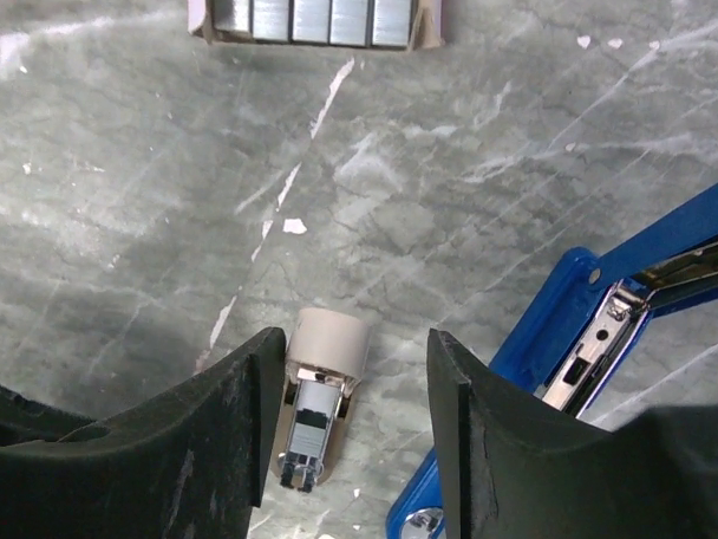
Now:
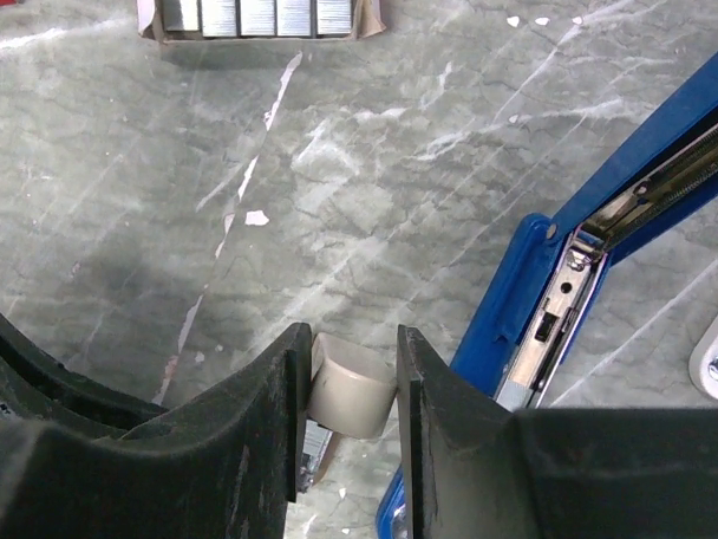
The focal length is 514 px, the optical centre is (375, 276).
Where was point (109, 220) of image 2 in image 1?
[149, 215]
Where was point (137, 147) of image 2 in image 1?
[180, 144]
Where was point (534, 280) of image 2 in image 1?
[570, 320]
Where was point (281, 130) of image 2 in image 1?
[326, 140]
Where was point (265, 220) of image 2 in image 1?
[303, 229]
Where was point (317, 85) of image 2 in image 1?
[367, 96]
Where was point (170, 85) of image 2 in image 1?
[217, 85]
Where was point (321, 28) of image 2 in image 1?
[376, 38]
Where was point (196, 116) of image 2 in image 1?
[241, 118]
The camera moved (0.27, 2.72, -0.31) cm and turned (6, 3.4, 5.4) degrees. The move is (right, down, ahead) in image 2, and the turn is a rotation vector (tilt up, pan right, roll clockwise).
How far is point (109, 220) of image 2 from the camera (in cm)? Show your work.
Match in image 1: (149, 215)
Lens distortion: small
Without the rotation = (149, 215) rotated by (-6, -3.4, -5.4) degrees = (110, 292)
Shift in y = 292 - 220 = 72 px
Pixels from centre = 292 - 276 = 16 px
Depth = (focal length * move down - pixels from centre * move ahead) / shift = (514 * 2.72 - 16 * (-0.31)) / 72 = (1398.08 - (-4.96)) / 72 = 1403.04 / 72 = 19.5 cm
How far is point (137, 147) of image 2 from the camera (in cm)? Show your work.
Match in image 1: (180, 144)
Lens distortion: small
Without the rotation = (180, 144) rotated by (-6, -3.4, -5.4) degrees = (139, 218)
Shift in y = 218 - 147 = 71 px
Pixels from centre = 218 - 276 = -58 px
Depth = (focal length * move down - pixels from centre * move ahead) / shift = (514 * 2.72 - (-58) * (-0.31)) / 71 = (1398.08 - 17.98) / 71 = 1380.1 / 71 = 19.4 cm
